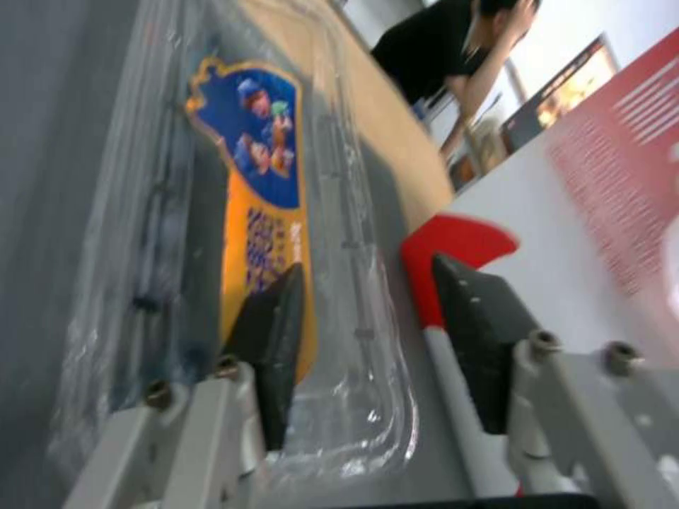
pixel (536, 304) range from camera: 24.6cm
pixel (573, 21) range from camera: 259.8cm
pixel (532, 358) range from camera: 7.6cm
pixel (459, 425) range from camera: 28.0cm
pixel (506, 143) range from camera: 140.2cm
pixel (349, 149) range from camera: 33.1cm
